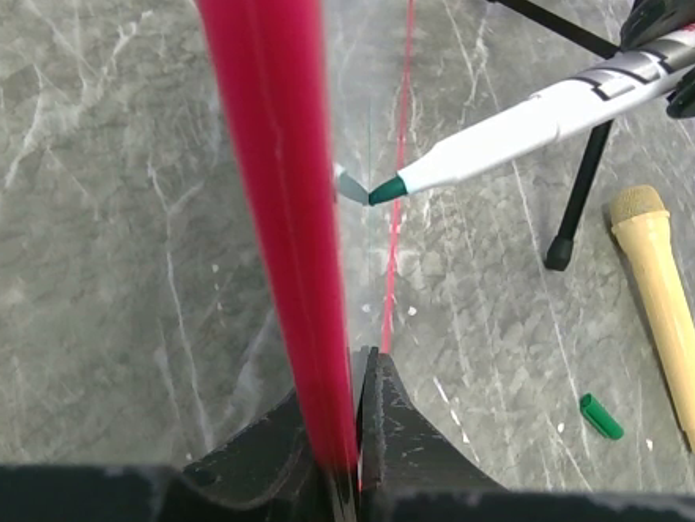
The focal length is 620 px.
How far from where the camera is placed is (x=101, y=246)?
0.29 meters

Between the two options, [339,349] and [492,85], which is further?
[492,85]

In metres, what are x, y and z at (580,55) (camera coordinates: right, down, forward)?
(0.247, -0.216, 0.648)

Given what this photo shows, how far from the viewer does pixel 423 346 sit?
379 millimetres

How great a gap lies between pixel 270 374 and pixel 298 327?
9.90 inches

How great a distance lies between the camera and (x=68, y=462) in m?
0.26

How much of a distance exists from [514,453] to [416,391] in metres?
0.09

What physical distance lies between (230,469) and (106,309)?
22.4cm

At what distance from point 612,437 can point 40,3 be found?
45.3 cm

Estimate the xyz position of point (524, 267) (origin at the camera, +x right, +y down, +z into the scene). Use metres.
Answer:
(0.135, 0.005, 0.464)

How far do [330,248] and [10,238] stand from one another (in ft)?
0.83

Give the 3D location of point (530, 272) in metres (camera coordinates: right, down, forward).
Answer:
(0.140, 0.009, 0.466)

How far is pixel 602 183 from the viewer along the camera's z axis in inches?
22.74

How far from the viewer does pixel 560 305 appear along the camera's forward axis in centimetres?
47.1

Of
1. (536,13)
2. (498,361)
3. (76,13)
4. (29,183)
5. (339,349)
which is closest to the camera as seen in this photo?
(339,349)

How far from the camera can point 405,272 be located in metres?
0.40

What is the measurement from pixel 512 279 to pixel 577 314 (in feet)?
0.24

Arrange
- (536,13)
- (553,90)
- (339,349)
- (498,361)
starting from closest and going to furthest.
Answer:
1. (339,349)
2. (553,90)
3. (498,361)
4. (536,13)

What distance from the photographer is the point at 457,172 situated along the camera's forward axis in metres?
0.11

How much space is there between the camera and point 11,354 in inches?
10.07

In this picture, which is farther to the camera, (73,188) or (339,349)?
(73,188)

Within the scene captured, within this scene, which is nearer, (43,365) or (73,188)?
(43,365)

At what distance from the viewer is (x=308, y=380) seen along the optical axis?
77mm
